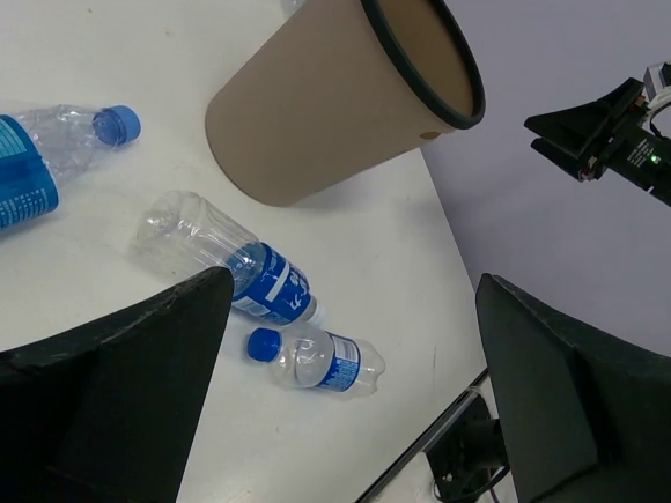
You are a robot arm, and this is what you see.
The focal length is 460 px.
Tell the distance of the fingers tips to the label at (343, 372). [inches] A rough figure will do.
13 inches away.

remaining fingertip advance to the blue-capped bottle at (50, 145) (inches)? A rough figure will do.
Around 7 inches forward.

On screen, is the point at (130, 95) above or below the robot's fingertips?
In the picture, the point at (130, 95) is above the robot's fingertips.

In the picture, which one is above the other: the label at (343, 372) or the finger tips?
The finger tips appear above the label at (343, 372) in the picture.

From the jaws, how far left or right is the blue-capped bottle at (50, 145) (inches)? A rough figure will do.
Should be 9 inches to the left.

